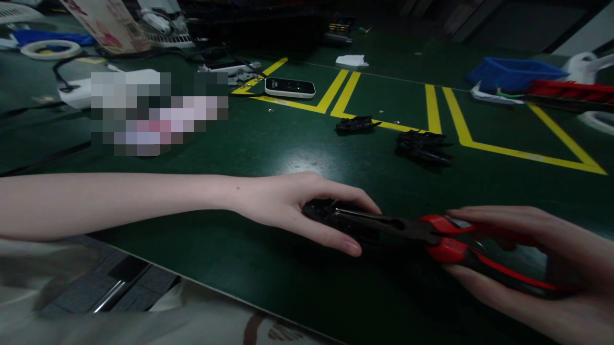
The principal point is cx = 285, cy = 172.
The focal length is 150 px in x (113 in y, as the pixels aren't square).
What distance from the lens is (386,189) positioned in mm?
188

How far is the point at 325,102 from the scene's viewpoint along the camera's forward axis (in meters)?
0.307

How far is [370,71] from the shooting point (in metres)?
0.421

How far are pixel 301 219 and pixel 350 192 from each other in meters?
0.048

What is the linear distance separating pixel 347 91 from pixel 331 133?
0.187 meters

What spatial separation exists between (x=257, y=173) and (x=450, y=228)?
18.2 cm

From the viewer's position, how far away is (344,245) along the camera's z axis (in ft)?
0.343

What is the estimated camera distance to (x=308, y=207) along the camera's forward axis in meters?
0.122

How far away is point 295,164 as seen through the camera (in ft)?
0.677

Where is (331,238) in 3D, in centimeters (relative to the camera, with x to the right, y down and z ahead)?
(3.2, 6.1, 10.7)

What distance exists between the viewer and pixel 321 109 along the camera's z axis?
0.289 metres

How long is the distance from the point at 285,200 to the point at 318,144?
0.490 feet

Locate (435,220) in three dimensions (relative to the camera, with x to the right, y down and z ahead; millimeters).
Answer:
(110, 47, 112)

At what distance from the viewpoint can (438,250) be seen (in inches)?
3.97

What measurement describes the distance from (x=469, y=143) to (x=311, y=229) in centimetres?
33.6

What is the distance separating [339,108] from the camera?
0.295 metres

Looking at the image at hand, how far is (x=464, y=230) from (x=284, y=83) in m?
0.371

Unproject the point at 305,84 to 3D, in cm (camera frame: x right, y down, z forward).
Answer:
(4.2, -23.6, 31.2)
